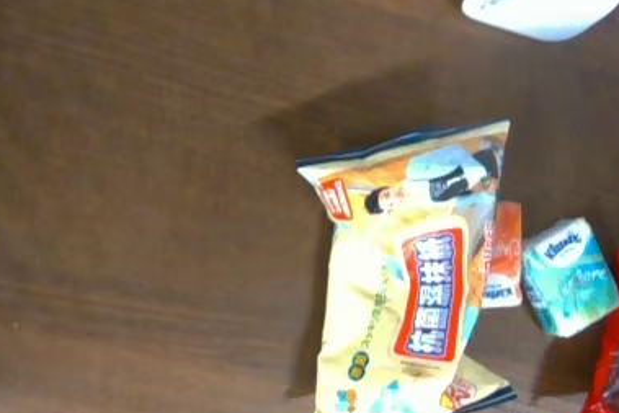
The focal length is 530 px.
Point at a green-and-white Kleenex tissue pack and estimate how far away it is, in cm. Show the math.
Position in the image: (567, 279)
Edge pixels: (545, 232), (588, 325)
Apparent size = √((588 - 545)² + (325 - 232)²) = 102 px
True size ≈ 7.7 cm
Depth = focal length × true size / apparent size = 530 × 7.7 / 102 = 40.0 cm
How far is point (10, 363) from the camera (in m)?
0.38
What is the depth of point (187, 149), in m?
0.38
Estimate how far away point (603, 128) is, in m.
0.41
